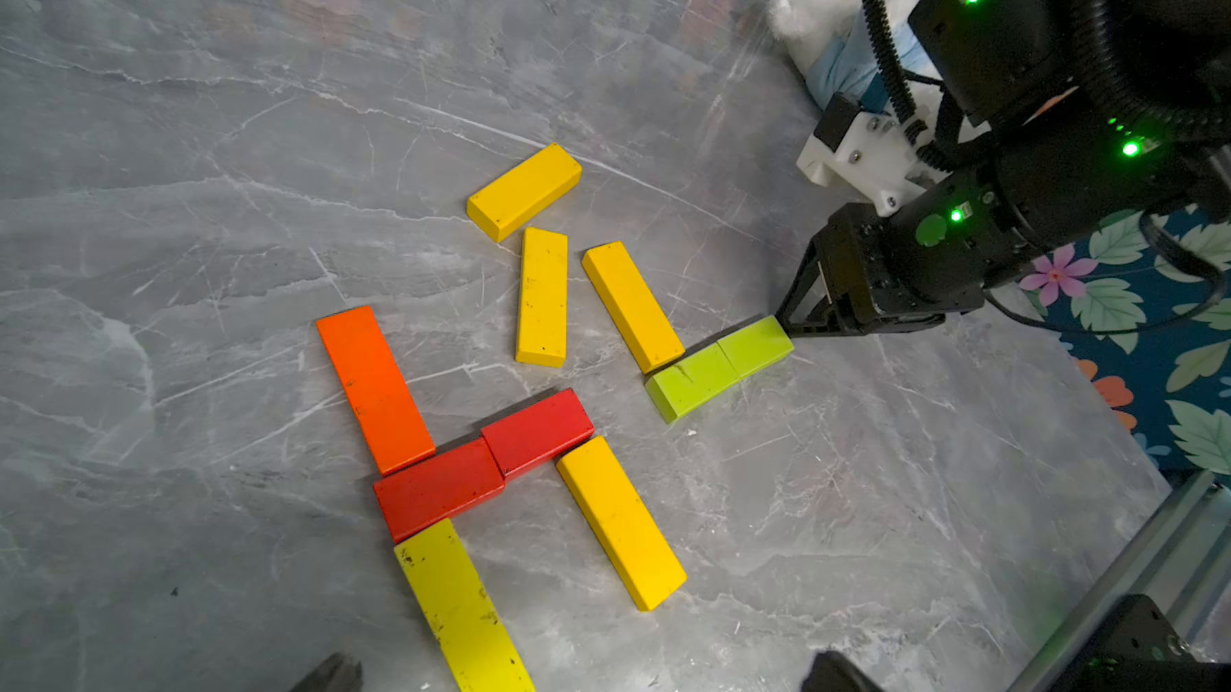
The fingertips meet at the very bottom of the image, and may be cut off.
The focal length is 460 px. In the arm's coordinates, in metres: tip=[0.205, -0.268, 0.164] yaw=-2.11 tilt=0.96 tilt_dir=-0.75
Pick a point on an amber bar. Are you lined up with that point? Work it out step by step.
Amber bar: at (620, 521)
Going straight down, the gripper lands at: (507, 663)
Error right in the picture ~ 0.057 m
Error up in the picture ~ 0.065 m
Picture right, in the arm's axes = (cos(yaw), sin(yaw)) = (cos(-2.11), sin(-2.11)) = (-0.513, -0.858)
Picture up, in the arm's axes = (-sin(yaw), cos(yaw)) = (0.858, -0.513)
Move = error right * picture right + error up * picture up = 0.057 * (-0.513, -0.858) + 0.065 * (0.858, -0.513) = (0.027, -0.082) m
New position = tip + move = (0.205, -0.268) + (0.027, -0.082) = (0.232, -0.350) m
Length of the move = sqrt(0.027**2 + (-0.082)**2) = 0.086 m
Lined up (within 0.02 m)? 0.086 >= 0.02, so no
